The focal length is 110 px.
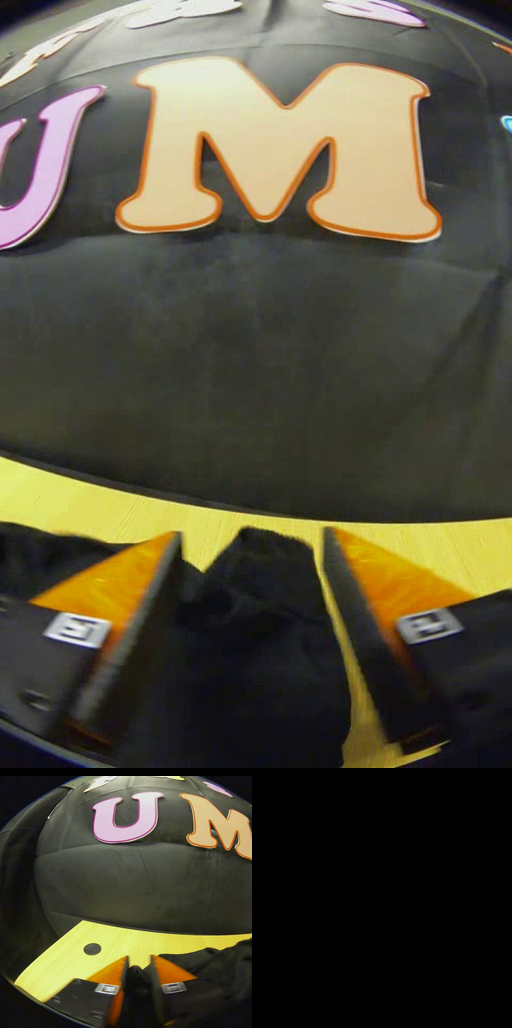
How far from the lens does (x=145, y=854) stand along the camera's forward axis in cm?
31.4

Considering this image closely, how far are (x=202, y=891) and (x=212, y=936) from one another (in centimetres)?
20.9

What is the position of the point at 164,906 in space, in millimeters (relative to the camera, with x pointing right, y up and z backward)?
(127, -18, -352)

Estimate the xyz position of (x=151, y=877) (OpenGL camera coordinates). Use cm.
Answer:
(7.9, 8.7, -33.3)

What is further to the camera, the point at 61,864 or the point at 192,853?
the point at 61,864

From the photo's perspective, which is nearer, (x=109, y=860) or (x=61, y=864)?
(x=109, y=860)

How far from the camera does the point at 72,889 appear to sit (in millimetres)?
433

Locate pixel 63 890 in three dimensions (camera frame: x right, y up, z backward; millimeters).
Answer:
(-291, 59, -451)

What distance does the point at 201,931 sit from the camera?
34.4cm

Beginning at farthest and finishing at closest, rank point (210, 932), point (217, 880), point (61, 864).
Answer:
point (61, 864)
point (210, 932)
point (217, 880)

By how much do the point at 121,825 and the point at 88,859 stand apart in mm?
187

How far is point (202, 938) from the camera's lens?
0.311m

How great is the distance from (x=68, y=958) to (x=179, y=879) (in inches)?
16.60

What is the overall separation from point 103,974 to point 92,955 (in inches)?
8.53

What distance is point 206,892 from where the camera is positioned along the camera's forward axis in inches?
11.67

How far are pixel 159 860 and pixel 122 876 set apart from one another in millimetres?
132

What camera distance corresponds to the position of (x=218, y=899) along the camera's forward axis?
0.287 metres

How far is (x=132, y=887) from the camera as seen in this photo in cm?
36.1

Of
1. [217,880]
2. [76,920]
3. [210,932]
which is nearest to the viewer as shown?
[217,880]

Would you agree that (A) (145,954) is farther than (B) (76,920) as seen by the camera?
No

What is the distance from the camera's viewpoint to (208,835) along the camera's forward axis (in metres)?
0.216

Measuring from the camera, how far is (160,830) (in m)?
0.275
